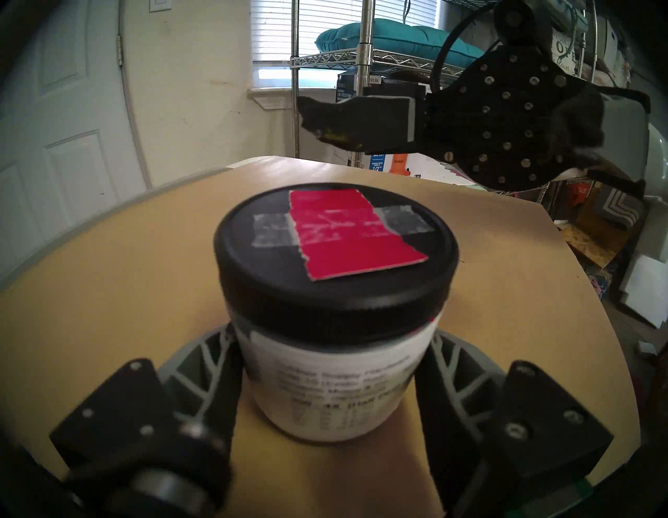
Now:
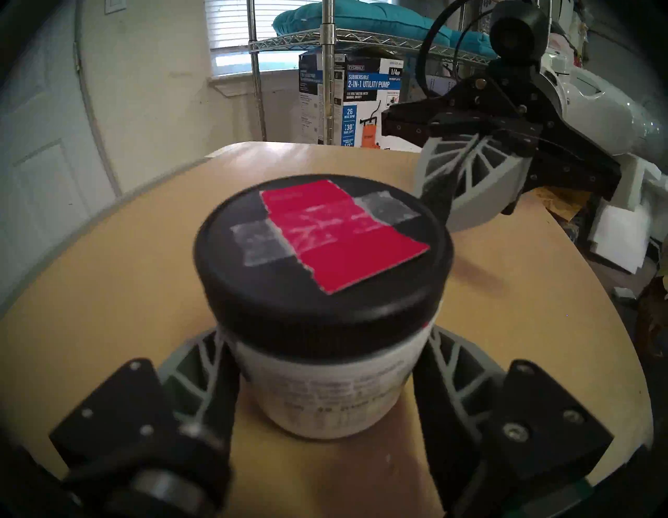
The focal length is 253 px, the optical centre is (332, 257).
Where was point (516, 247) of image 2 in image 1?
[536, 305]
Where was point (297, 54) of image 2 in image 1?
[336, 74]
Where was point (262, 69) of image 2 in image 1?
[302, 86]
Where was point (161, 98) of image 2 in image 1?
[200, 103]
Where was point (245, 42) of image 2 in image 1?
[288, 57]
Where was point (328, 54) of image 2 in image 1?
[363, 75]
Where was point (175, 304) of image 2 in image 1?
[140, 320]
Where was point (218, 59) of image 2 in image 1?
[260, 71]
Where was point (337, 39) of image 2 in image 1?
[374, 60]
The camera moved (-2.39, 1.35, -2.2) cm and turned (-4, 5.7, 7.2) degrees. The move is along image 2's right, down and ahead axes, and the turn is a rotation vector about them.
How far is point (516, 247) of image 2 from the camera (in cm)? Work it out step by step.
Same point in image 1: (536, 305)
Lens distortion: too large to triangulate
Depth by eye ~ 20.2 cm
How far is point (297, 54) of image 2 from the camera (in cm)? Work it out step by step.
Same point in image 1: (336, 74)
Lens distortion: too large to triangulate
Depth by eye ~ 85.4 cm
